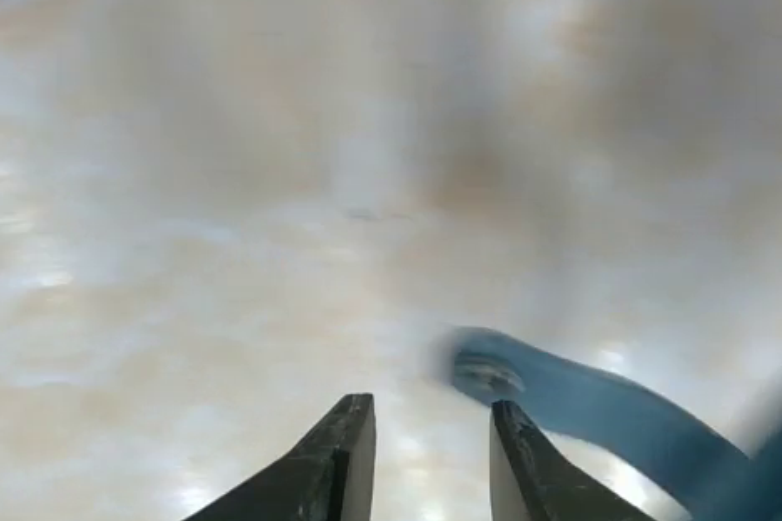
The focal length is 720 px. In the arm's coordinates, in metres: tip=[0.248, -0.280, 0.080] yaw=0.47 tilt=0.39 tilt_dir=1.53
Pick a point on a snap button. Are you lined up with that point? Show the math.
Snap button: at (488, 373)
Going straight down, the gripper lands at: (381, 277)
Gap right in the picture ≈ 0.034 m
Gap up in the picture ≈ -0.039 m
Picture right, in the arm's axes = (cos(yaw), sin(yaw)) = (cos(0.47), sin(0.47)) = (0.892, 0.453)
Picture up, in the arm's axes = (-sin(yaw), cos(yaw)) = (-0.453, 0.892)
Move = gap right * picture right + gap up * picture up = 0.034 * (0.892, 0.453) + (-0.039) * (-0.453, 0.892) = (0.048, -0.019) m
Target = tip + move = (0.248, -0.280) + (0.048, -0.019) = (0.296, -0.299) m
Distance to move = sqrt(0.048^2 + (-0.019)^2) = 0.052 m
Lined up (within 0.02 m)? 0.052 >= 0.02, so no
